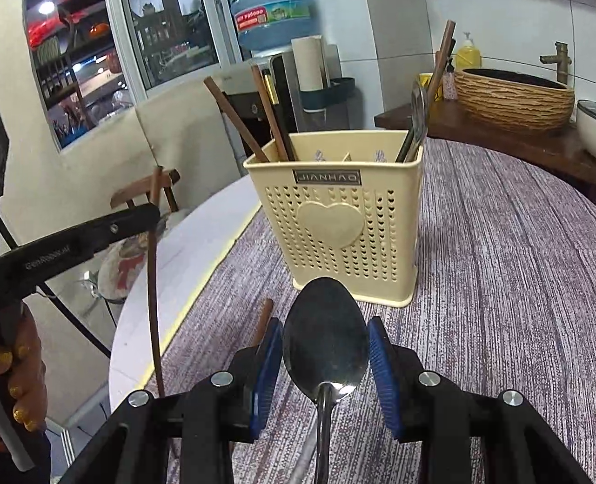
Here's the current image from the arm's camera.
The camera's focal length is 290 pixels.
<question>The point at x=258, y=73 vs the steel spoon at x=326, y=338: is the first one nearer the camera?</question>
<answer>Nope.</answer>
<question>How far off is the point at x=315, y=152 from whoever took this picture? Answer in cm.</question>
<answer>In camera coordinates, the point at x=315, y=152 has a depth of 27.0 cm.</answer>
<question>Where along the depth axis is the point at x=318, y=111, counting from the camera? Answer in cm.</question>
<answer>The point at x=318, y=111 lies at roughly 79.5 cm from the camera.</answer>
